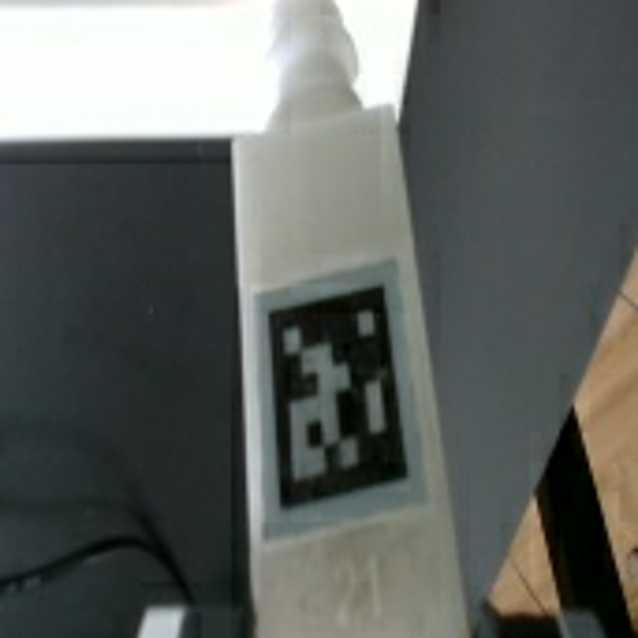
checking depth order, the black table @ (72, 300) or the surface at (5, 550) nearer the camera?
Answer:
The black table @ (72, 300)
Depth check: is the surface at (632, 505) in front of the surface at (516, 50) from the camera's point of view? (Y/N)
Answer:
N
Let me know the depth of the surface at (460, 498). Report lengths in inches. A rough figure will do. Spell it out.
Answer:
Sixteen inches
